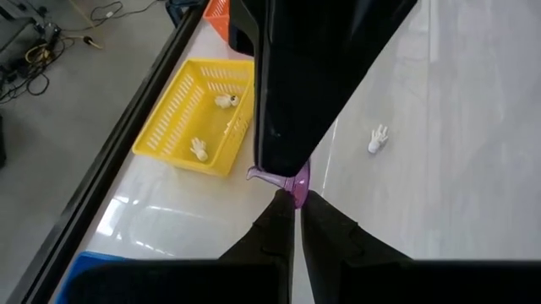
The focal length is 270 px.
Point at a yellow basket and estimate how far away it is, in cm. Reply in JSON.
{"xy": [188, 117], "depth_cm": 38.2}
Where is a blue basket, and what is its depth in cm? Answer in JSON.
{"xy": [89, 260], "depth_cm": 26.2}
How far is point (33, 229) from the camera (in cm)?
149.4
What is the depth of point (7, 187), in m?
1.702
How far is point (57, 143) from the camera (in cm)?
180.8
